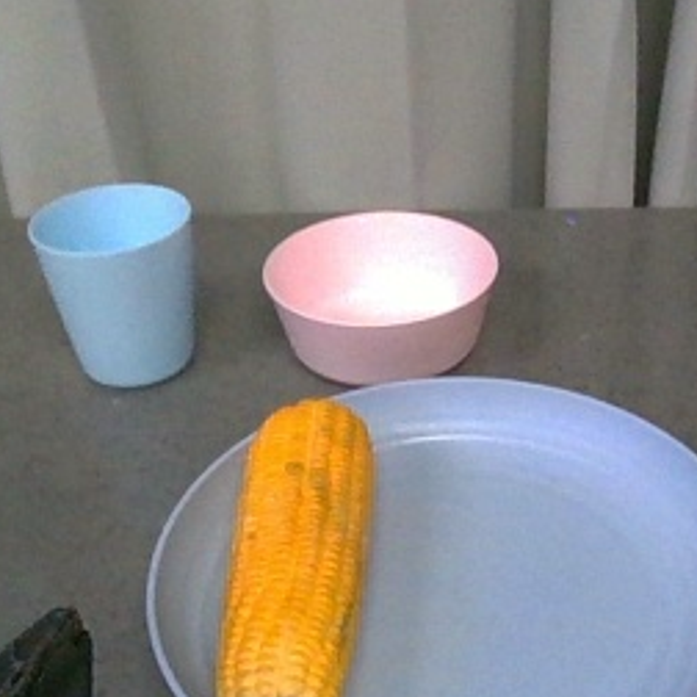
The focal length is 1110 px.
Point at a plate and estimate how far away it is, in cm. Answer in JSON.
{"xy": [590, 596], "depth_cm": 42.0}
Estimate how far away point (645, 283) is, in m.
0.64
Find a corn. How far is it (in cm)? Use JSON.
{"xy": [300, 571], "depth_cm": 37.2}
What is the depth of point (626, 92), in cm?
67.1
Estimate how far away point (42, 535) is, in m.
0.46
